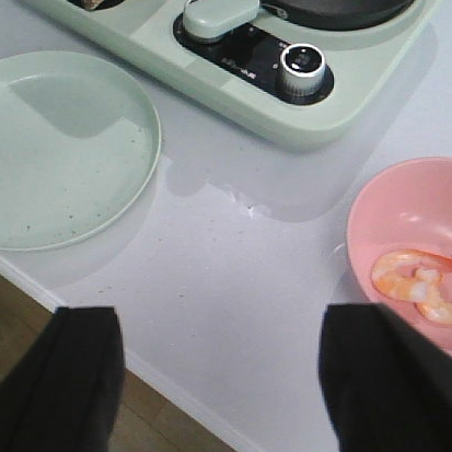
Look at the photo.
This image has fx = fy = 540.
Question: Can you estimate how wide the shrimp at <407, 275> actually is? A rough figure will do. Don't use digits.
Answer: four centimetres

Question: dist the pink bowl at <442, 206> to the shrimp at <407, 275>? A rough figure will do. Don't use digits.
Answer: six centimetres

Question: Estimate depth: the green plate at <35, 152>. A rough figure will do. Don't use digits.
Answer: forty-three centimetres

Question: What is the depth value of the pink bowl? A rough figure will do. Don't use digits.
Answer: thirty-eight centimetres

